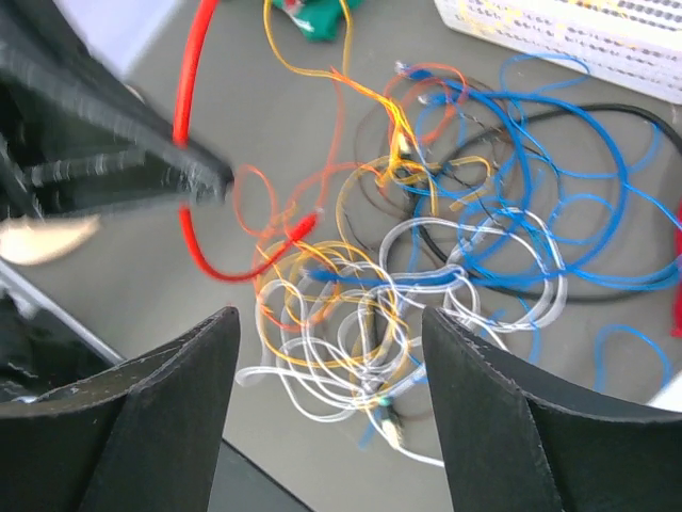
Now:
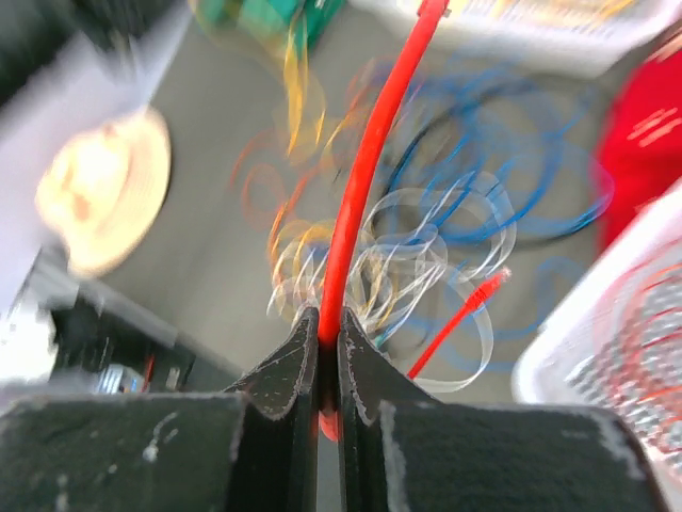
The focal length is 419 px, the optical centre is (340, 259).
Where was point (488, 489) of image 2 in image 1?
on the gripper
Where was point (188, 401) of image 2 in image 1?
on the gripper
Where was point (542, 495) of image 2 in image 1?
on the gripper
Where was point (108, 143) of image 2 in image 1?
hidden
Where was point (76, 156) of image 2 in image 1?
hidden
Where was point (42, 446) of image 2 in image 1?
on the gripper
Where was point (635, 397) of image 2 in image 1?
out of view
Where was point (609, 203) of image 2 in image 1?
out of view
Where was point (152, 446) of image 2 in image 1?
on the gripper
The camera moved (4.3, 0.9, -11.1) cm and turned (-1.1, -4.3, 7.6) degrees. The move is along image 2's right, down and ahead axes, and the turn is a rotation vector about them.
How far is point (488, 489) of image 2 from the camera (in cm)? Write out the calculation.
Same point in image 1: it moves with the camera, so can't triangulate
Depth ≈ 3.0 cm
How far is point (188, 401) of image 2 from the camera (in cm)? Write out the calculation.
Same point in image 1: it moves with the camera, so can't triangulate
Depth ≈ 3.4 cm
